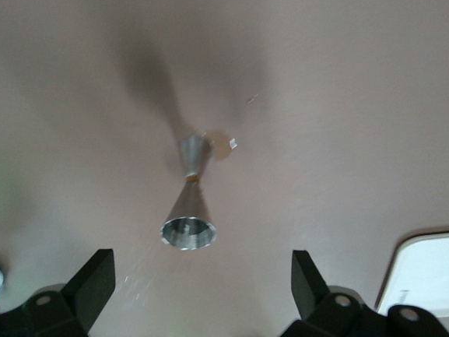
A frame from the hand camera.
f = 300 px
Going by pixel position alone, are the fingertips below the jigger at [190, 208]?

Yes

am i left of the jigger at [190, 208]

No

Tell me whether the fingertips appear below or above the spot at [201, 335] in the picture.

Above

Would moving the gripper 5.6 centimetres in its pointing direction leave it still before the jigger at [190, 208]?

Yes

